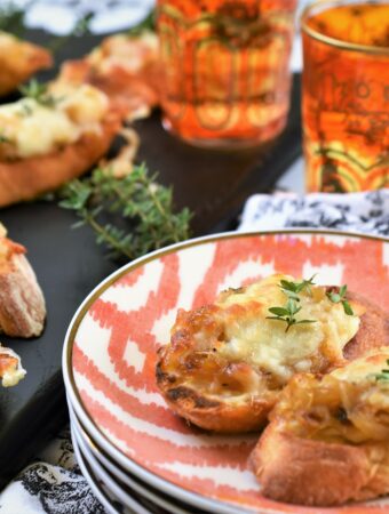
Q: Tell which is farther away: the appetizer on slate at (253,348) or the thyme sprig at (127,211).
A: thyme sprig
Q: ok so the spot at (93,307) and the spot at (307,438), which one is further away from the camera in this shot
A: spot at (93,307)
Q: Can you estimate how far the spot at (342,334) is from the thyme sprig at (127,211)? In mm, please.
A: 166
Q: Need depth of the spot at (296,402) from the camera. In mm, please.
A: 380
